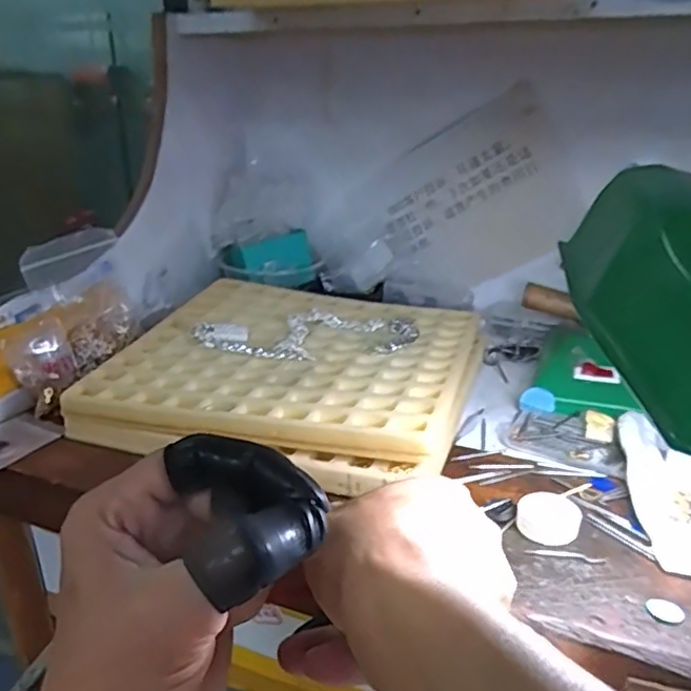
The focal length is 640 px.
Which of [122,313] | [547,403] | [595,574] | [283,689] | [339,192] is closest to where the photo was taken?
[595,574]

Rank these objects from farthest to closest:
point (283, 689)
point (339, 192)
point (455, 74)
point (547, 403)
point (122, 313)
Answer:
point (339, 192), point (455, 74), point (122, 313), point (547, 403), point (283, 689)

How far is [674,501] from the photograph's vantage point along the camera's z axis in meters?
0.37

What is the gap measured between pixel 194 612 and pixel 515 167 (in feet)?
1.81

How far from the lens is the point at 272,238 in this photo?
2.200ft

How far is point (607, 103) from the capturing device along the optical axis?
58.6cm

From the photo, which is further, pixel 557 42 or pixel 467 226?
pixel 467 226

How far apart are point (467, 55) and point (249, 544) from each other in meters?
0.57

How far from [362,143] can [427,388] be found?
36.1cm

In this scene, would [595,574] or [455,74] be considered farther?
[455,74]

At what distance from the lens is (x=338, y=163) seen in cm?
71.3

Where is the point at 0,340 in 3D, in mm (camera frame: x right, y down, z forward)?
(-251, -4, 461)

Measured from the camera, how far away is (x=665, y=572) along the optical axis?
0.32 m

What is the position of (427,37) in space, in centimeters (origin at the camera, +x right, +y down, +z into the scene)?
(7.9, -29.8, 64.9)

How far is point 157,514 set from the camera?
0.22 meters

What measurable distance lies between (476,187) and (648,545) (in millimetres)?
404

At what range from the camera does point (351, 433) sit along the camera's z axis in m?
0.38

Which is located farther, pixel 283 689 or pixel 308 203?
pixel 308 203

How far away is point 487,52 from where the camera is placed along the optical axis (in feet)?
2.04

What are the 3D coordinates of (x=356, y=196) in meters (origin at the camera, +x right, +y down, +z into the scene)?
(0.011, -0.161, 0.712)

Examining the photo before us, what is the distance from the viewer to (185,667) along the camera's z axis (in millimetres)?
181

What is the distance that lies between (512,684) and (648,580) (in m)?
0.22

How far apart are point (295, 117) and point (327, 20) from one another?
138 mm
